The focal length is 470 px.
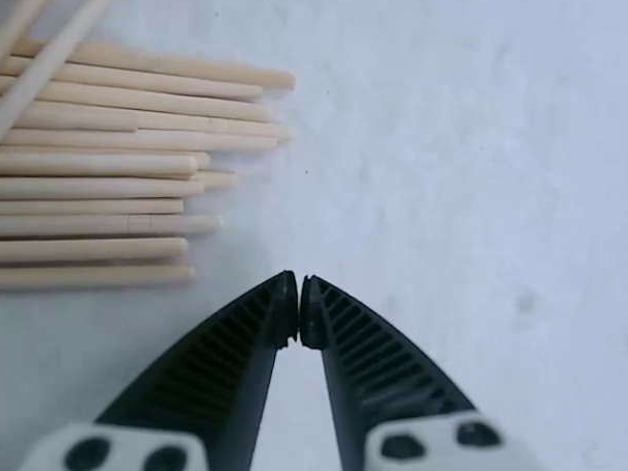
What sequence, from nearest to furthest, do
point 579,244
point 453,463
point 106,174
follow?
1. point 453,463
2. point 106,174
3. point 579,244

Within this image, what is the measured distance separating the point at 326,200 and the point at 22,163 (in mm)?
87

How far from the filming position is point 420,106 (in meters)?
0.17

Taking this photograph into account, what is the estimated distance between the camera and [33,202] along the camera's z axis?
0.412 feet

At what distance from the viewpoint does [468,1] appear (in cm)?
18.2

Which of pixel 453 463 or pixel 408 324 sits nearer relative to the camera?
pixel 453 463

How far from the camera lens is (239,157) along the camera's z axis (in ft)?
0.49

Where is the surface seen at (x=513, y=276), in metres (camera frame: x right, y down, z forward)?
(0.073, 0.015, 0.174)

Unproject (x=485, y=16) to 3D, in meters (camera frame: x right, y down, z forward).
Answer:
(0.067, -0.086, 0.183)

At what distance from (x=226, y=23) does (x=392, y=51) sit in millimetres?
60

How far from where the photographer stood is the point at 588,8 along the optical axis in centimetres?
19.8

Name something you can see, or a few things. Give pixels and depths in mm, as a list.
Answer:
- pale wooden chopsticks (103,183): 130 mm

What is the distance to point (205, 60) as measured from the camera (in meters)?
0.15

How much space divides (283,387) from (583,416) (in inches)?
4.56

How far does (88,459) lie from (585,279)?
0.18 m

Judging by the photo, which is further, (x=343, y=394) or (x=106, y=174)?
(x=106, y=174)

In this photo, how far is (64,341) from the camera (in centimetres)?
13.1

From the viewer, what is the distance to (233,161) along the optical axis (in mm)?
149
